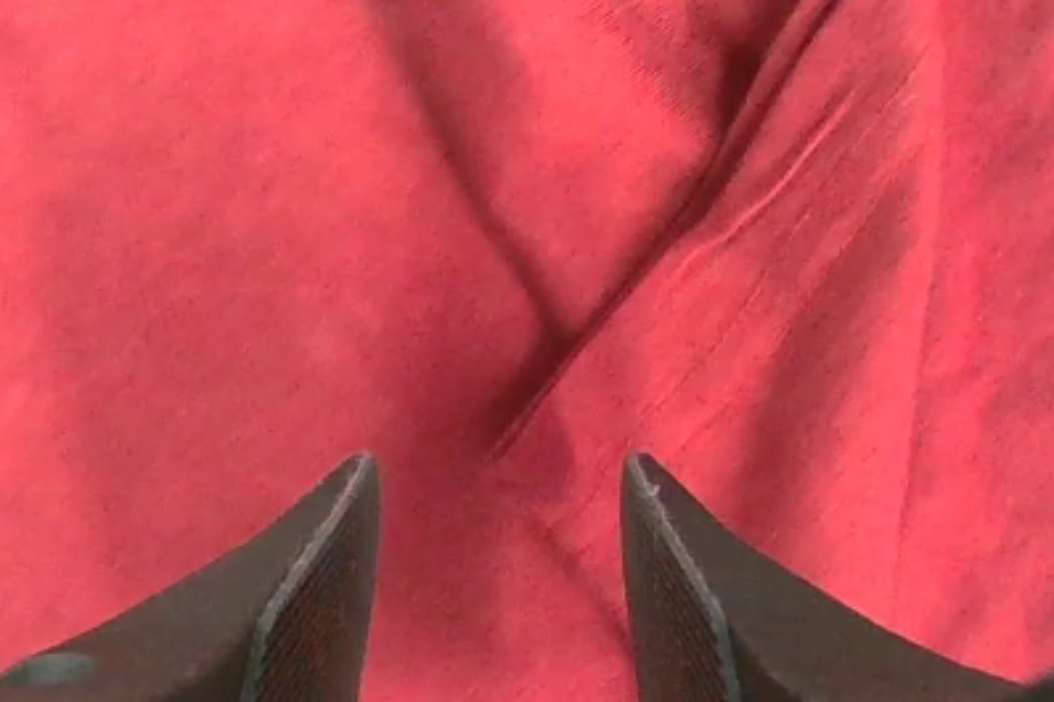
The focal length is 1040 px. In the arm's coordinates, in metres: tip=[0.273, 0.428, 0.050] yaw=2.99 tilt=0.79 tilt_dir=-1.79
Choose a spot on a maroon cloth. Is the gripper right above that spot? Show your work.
Maroon cloth: pixel (197, 99)
Spot straight below the gripper: (488, 442)
Gap right in the image ~ -0.047 m
Gap up in the image ~ 0.057 m
Image right, in the arm's axes = (cos(yaw), sin(yaw)) = (cos(2.99), sin(2.99)) = (-0.989, 0.151)
Image up, in the arm's axes = (-sin(yaw), cos(yaw)) = (-0.151, -0.989)
Move = gap right * image right + gap up * image up = -0.047 * (-0.989, 0.151) + 0.057 * (-0.151, -0.989) = (0.038, -0.063) m
Target = tip + move = (0.273, 0.428) + (0.038, -0.063) = (0.311, 0.365) m
Length of the move = sqrt(0.038**2 + (-0.063)**2) = 0.074 m
Lined up (within 0.02 m)? 0.074 >= 0.02, so no
